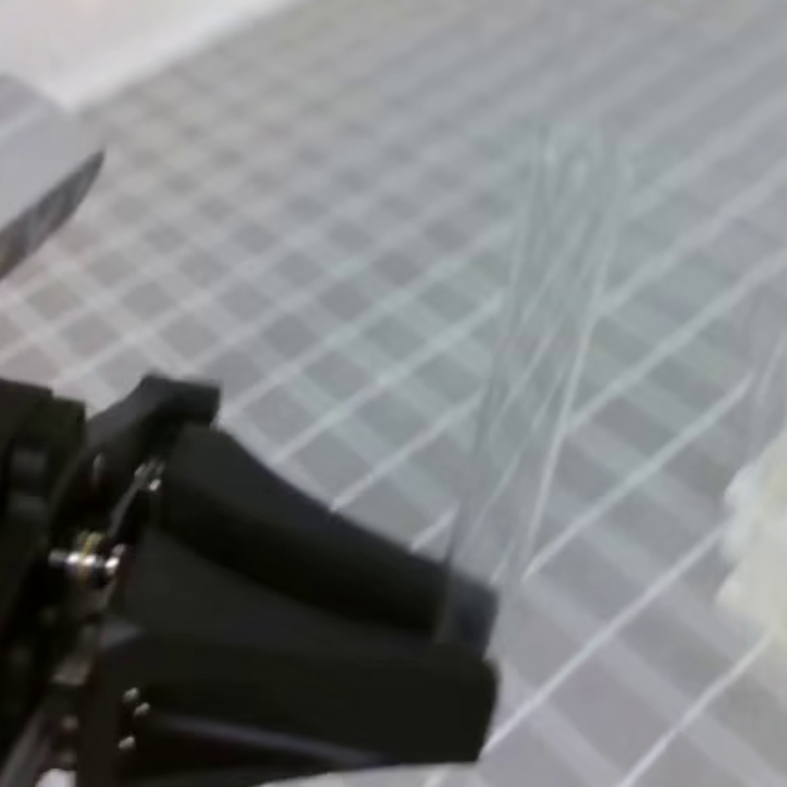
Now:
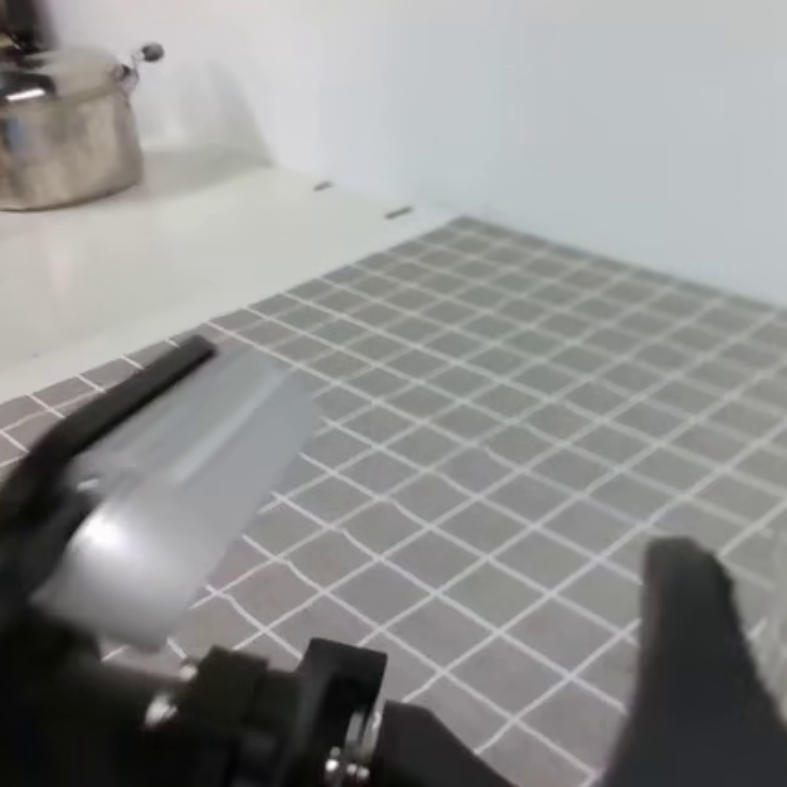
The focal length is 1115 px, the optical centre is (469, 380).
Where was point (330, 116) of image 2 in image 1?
out of view
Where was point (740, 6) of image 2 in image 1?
out of view
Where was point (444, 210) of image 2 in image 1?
out of view
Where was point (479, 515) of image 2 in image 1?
[492, 261]
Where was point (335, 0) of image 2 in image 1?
out of view
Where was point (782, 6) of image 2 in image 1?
out of view
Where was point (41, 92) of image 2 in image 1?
out of view
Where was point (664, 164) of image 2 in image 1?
out of view
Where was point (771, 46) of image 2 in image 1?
out of view
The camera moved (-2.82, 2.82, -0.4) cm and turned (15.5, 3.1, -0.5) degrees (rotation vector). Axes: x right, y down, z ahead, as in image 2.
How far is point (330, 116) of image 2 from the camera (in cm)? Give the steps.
In image 1: out of view, so can't triangulate
Depth by eye ≈ 119.5 cm
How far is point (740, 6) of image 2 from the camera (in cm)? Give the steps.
In image 1: out of view, so can't triangulate
Depth by eye ≈ 79.0 cm
